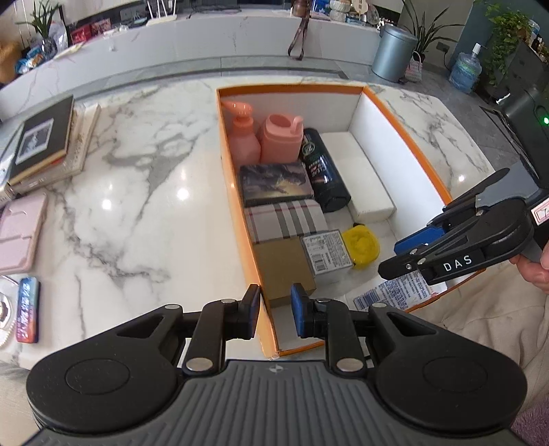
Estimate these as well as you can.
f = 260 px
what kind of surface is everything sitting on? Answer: a white and grey marble-look surface
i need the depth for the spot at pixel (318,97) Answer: 0.321 metres
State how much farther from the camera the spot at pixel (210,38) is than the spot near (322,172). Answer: 0.902 metres
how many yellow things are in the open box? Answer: there's one yellow thing in the box.
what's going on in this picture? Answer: a black gripper reaches into an open box with orange edges that's full of assorted items, with a black game controller in front and plants in the background.
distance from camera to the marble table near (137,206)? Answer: 0.316 metres
